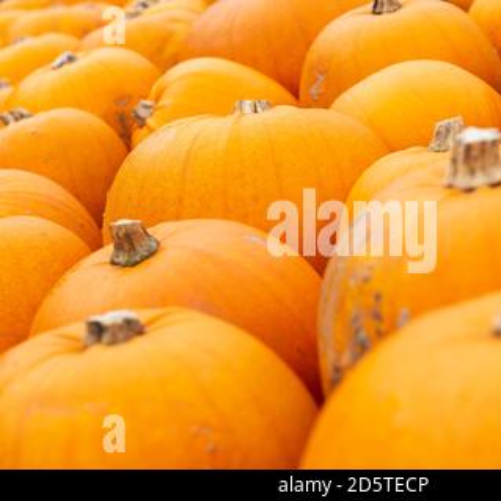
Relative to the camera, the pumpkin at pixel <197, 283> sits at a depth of 5.2 feet.
